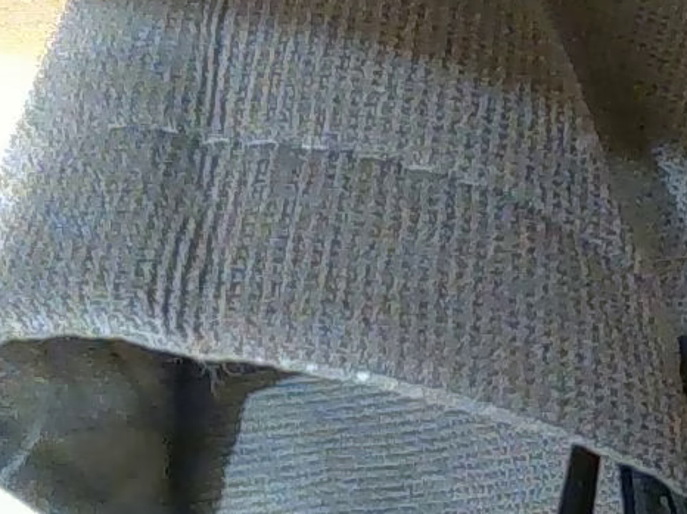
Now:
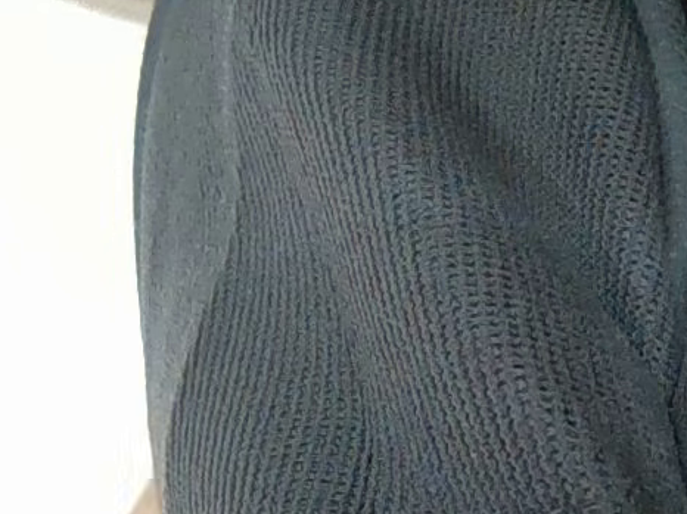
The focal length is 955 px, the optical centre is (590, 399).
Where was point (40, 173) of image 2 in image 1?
out of view
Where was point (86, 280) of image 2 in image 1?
out of view
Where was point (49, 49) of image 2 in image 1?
out of view
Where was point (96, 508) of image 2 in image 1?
out of view
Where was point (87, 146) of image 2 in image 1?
out of view
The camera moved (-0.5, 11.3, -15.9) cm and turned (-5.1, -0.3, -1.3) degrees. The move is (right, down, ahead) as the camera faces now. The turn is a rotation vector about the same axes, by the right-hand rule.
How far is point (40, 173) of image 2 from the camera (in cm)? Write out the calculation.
In image 1: out of view, so can't triangulate
Estimated depth ≈ 46.3 cm
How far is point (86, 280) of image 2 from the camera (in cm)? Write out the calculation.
In image 1: out of view, so can't triangulate
Estimated depth ≈ 46.2 cm
